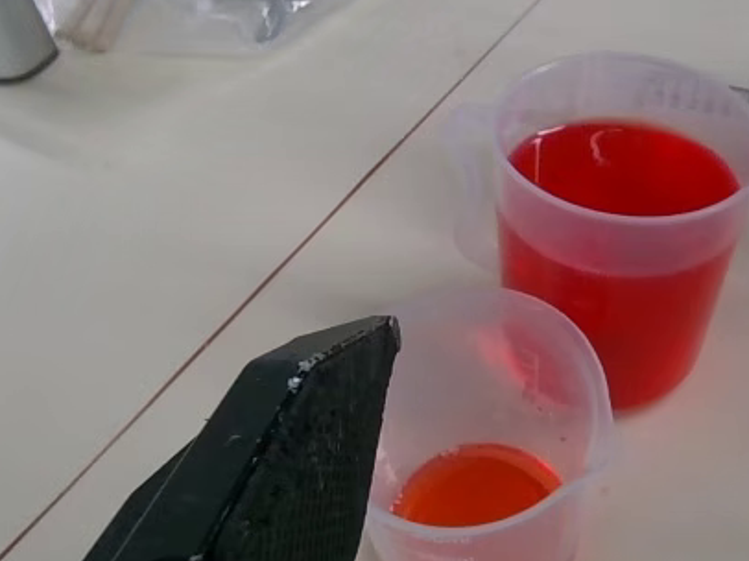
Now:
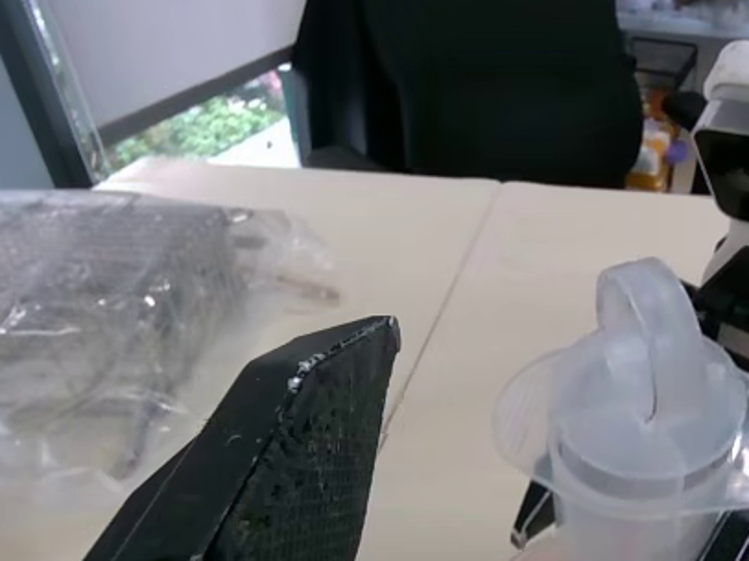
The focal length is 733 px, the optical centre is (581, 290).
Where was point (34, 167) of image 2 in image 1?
out of view
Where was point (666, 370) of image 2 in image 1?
out of view
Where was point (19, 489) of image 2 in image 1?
[182, 19]
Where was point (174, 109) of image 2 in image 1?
out of view
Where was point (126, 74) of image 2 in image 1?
out of view
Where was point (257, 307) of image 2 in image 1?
out of view
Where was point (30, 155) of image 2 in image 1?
out of view
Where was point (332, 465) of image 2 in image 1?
on the gripper
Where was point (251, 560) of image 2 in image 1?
on the gripper
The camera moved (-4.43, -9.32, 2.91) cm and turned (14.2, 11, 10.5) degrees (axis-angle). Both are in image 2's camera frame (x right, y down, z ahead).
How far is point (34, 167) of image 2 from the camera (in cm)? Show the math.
Match in image 1: out of view, so can't triangulate
Depth ≈ 81.3 cm
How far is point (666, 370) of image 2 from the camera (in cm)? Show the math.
Match in image 1: out of view, so can't triangulate
Depth ≈ 12.6 cm
